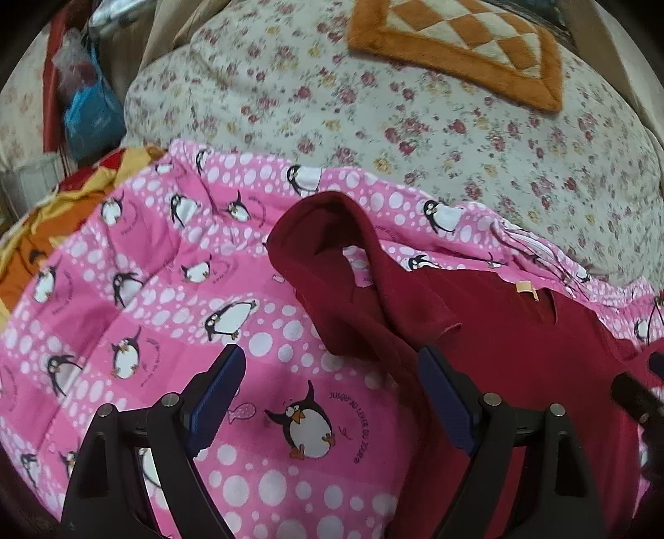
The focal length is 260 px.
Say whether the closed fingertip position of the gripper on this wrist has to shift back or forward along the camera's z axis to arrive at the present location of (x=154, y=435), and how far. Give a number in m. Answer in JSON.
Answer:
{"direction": "back", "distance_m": 0.081}

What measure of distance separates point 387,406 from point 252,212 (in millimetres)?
308

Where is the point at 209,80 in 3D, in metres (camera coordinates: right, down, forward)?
(-0.244, -0.393, 0.350)

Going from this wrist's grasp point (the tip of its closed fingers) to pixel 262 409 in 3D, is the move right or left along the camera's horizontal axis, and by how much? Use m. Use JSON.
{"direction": "left", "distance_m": 0.049}

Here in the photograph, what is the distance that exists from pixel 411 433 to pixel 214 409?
13.8 centimetres

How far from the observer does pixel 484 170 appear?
31.6 centimetres

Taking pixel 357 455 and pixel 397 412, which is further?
pixel 397 412

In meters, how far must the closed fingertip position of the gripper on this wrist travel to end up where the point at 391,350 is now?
0.046

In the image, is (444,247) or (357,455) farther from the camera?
(444,247)

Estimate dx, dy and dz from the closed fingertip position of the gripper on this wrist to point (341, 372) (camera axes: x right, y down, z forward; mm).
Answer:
(8, 38, 58)

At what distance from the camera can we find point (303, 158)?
0.348m

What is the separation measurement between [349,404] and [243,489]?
0.318 feet

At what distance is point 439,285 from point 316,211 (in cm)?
15.4

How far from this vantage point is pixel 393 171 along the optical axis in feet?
1.091

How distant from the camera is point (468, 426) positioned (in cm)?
6.1

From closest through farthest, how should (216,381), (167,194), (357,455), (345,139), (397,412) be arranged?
1. (216,381)
2. (357,455)
3. (397,412)
4. (167,194)
5. (345,139)

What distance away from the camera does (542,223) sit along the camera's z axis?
303 millimetres

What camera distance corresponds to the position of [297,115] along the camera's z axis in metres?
0.354

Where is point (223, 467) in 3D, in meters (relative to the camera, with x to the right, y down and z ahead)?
(-0.070, 0.122, 0.120)

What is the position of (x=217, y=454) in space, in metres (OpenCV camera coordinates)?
(-0.075, 0.115, 0.125)

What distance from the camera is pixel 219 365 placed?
0.089 m

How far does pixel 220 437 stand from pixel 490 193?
42.7cm

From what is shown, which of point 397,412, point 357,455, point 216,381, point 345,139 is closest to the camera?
point 216,381

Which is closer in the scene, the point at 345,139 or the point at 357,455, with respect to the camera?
the point at 357,455

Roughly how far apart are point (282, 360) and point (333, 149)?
30.1 cm

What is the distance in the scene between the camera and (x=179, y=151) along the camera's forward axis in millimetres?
344

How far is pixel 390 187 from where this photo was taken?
1.012ft
